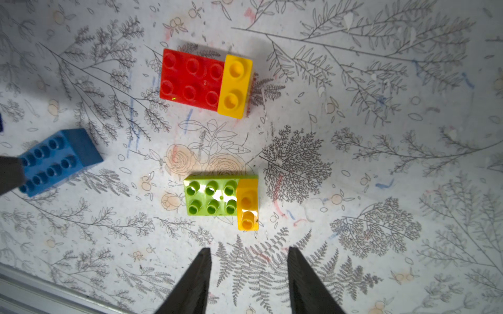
Sideways move to line up with the red brick seen at (191, 78), please. I need it in inches. Tell me briefly.
That's 1.6 inches left.
Left/right offset of the green brick seen at (211, 198) with respect to the end effector? I need it in inches. Tell me briefly.
My estimate is 1.3 inches left.
Estimate how much forward motion is left before the fingertips draw even with the green brick seen at (211, 198). I need it in inches. Tell me briefly.
The green brick seen at (211, 198) is 2.2 inches ahead.
How far must I push the gripper forward so the fingertips line up with the yellow brick seen at (247, 206)? I need it in inches. Tell me briefly.
1.4 inches or so.
What advance is still needed to bring the fingertips level with the red brick seen at (191, 78)? I need it in inches. Tell me briefly.
The red brick seen at (191, 78): 2.7 inches.
